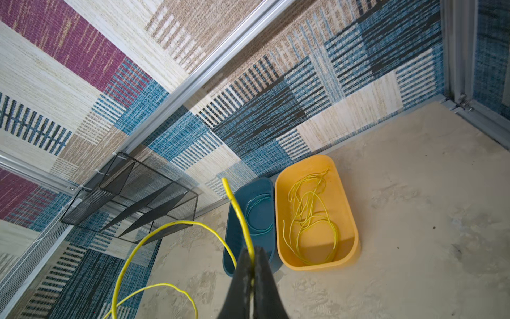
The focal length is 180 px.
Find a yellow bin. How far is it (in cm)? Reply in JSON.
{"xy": [316, 239], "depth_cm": 41.3}
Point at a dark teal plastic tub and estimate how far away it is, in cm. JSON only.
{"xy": [255, 192], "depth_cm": 59.5}
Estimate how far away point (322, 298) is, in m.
0.349
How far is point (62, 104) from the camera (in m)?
0.482
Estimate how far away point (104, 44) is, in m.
0.387
